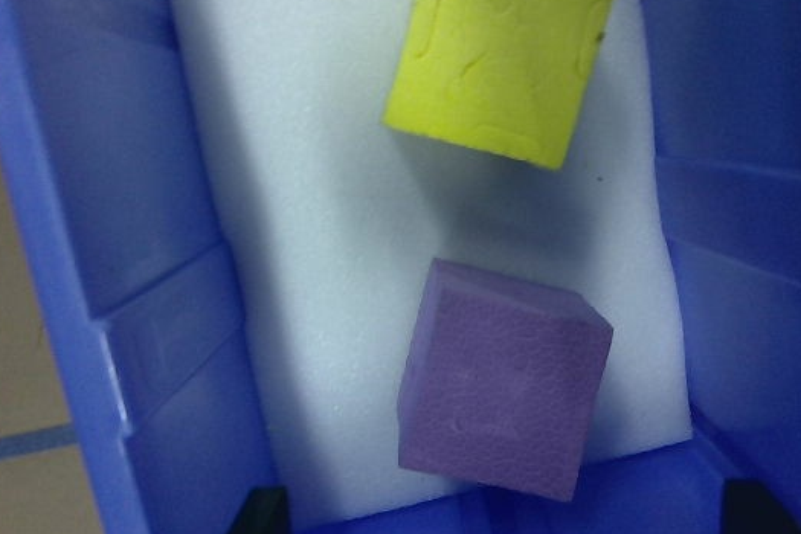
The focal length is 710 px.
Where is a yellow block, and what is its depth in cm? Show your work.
Pixel: (502, 40)
Edge pixels: (410, 18), (593, 65)
Span in the image = sqrt((593 - 410)^2 + (65 - 18)^2) = 189 px
True span ≈ 5.6 cm
Distance from the camera = focal length * true span / span in the image = 710 * 5.6 / 189 = 21.0 cm
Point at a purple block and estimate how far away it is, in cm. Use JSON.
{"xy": [502, 397], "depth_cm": 22.8}
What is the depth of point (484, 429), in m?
0.229
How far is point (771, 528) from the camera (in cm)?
12.0
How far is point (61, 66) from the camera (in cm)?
18.4
